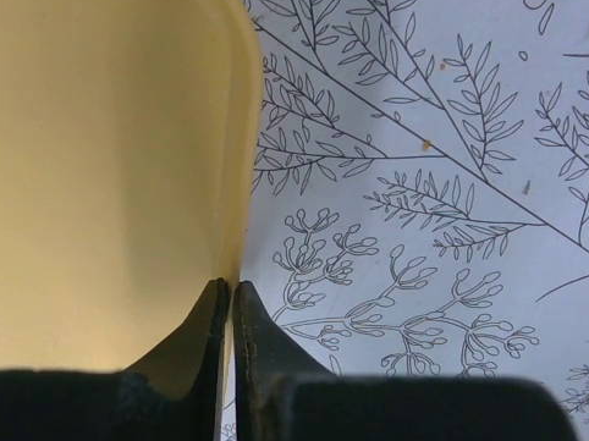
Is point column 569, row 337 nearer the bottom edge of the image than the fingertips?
yes

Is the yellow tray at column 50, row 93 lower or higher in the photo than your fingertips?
higher

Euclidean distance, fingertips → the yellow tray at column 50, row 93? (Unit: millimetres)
approx. 78 millimetres

